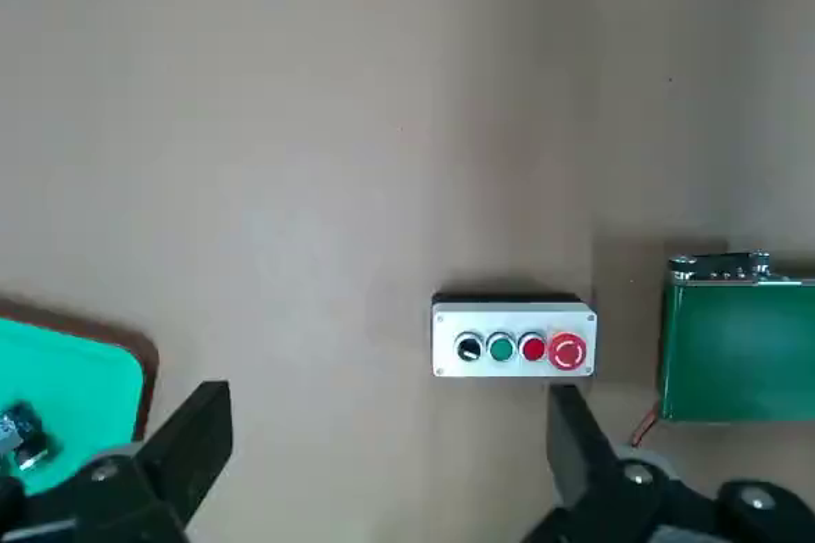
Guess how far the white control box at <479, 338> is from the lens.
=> 55.6 cm
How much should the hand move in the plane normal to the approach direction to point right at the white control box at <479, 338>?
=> Right 6.1 cm, down 12.4 cm
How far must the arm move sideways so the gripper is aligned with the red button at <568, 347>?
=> Right 15.1 cm
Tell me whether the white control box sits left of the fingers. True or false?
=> False
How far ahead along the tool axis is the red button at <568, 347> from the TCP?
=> 37.9 cm
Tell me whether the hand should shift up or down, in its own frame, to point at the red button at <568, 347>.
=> Down
